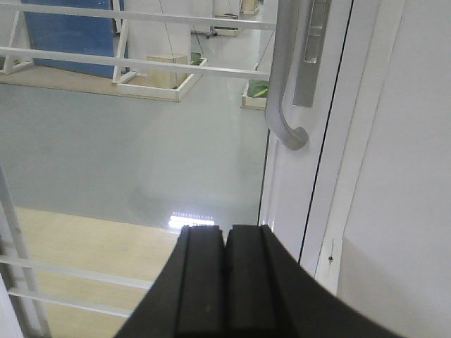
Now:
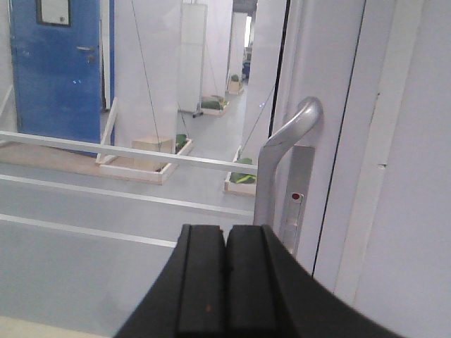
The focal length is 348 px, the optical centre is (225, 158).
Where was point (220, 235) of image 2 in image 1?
on the gripper
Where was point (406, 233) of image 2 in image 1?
[437, 29]
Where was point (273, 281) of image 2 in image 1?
on the gripper
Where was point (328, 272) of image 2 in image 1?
[352, 80]
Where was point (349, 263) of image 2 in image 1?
[375, 69]
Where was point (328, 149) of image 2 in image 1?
out of view
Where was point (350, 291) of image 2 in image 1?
[374, 101]
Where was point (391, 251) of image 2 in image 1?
[420, 52]
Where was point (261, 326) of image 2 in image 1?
on the gripper
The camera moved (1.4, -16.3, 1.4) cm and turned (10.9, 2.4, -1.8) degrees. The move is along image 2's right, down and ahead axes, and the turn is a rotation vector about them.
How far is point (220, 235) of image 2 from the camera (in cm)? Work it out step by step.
Match in image 1: it moves with the camera, so can't triangulate
Depth ≈ 10.9 cm
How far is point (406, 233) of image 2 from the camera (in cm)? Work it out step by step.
Match in image 1: (437, 29)
Lens distortion: small
With the camera's turn undone = (437, 29) rotated by (-10.9, -2.4, 1.8) degrees = (411, 108)
Shift in y = 108 − 233 = -125 px
Pixels from centre = 108 − 158 = -50 px
Depth = (focal length × move down − pixels from centre × move ahead) / shift = (348 × (-16.3) − (-50) × 1.4) / (-125) = (-5672.4 − (-70)) / (-125) = -5602.4 / (-125) = 44.8 cm
